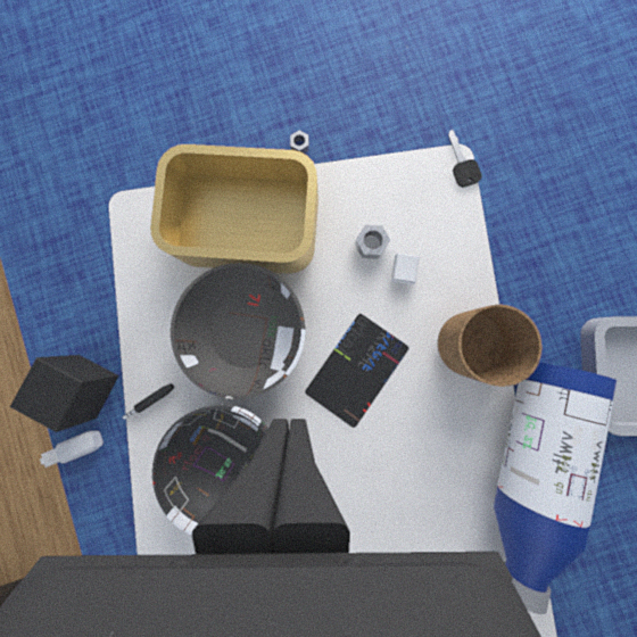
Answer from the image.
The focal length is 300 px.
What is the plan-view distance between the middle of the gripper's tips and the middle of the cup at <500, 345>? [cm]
14 cm
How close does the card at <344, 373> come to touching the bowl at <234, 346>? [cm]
3 cm
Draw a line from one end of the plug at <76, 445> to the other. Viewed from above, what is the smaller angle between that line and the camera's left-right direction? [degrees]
22 degrees
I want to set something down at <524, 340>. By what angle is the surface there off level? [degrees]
89 degrees
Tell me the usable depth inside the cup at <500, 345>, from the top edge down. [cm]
4 cm
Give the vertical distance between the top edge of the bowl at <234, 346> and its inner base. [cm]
3 cm
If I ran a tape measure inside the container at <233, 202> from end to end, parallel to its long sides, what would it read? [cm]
11 cm
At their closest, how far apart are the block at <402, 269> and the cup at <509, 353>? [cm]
4 cm
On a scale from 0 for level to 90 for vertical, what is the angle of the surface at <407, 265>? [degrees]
0 degrees
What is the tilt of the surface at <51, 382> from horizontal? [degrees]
0 degrees
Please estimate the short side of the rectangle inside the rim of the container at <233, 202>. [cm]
8 cm
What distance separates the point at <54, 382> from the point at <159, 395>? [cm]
7 cm
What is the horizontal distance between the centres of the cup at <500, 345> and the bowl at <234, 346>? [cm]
20 cm
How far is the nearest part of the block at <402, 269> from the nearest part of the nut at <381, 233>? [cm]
1 cm
